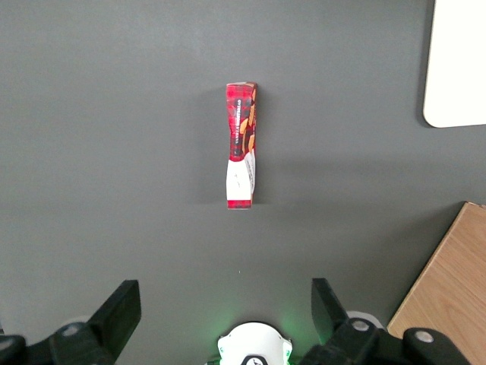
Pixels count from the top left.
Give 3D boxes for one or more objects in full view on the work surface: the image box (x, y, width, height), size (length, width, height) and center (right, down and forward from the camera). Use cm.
1. red snack box: [226, 82, 31, 127]; [19.6, 4.5, 10.0]; [-0.2, -6.7, 50.3] cm

